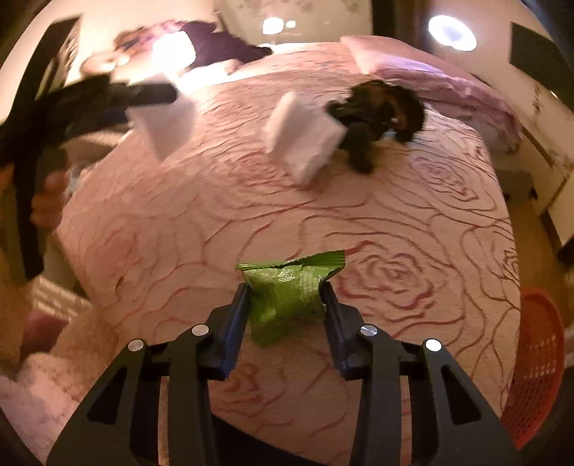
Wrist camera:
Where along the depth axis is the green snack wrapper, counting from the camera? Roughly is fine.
99 millimetres.
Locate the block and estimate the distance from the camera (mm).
Not in view.
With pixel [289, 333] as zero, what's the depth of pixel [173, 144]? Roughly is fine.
45 millimetres.
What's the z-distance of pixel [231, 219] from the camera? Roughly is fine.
173 millimetres.
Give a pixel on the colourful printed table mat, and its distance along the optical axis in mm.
No colourful printed table mat visible.
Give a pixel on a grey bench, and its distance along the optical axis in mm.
Not found.
